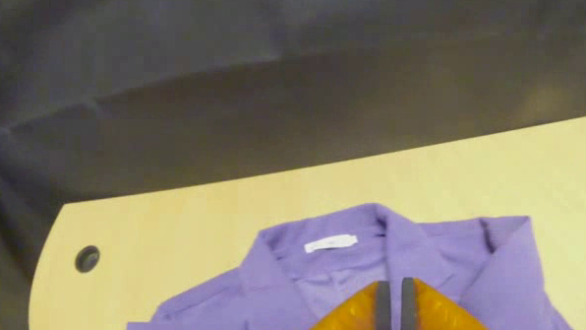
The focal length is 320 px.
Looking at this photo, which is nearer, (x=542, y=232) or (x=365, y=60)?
(x=542, y=232)

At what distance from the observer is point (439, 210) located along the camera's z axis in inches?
13.43

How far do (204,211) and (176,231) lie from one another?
5.7 centimetres

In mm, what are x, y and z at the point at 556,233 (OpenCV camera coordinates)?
(282, 95, 251)

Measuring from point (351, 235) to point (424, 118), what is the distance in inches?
9.62

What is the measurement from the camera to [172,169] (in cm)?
51.5

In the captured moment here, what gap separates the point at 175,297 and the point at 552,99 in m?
0.659

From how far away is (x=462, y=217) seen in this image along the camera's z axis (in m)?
0.321

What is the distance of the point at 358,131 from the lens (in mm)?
450

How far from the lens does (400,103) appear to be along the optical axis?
0.423m

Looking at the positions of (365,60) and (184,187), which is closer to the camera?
(365,60)

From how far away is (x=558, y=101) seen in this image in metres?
0.396

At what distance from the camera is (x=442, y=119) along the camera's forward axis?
43.9 centimetres

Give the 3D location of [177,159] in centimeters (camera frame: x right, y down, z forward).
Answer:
(-19.6, -0.9, 50.2)

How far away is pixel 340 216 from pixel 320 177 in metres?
0.124

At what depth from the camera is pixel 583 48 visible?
32.1 cm

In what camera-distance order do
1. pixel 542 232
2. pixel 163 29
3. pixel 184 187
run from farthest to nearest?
pixel 184 187 > pixel 163 29 > pixel 542 232
